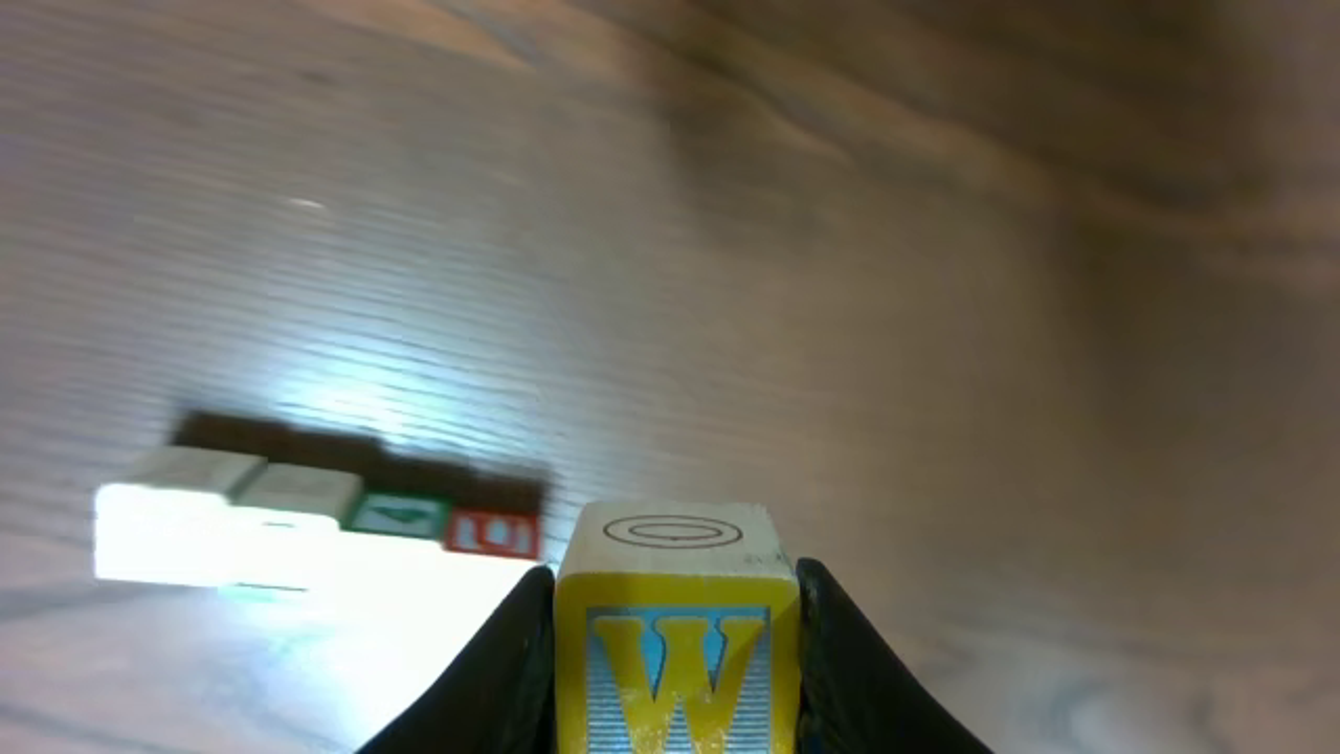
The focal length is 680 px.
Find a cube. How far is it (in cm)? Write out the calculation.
Pixel: (677, 595)
Endpoints: (555, 628), (798, 628)
Apparent size = 798 - 555 = 243 px
Actual size ≈ 2.9 cm
Depth = focal length × actual size / apparent size = 680 × 2.9 / 243 = 8.1 cm
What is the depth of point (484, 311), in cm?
21.6
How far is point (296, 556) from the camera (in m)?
0.201
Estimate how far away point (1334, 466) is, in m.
0.286
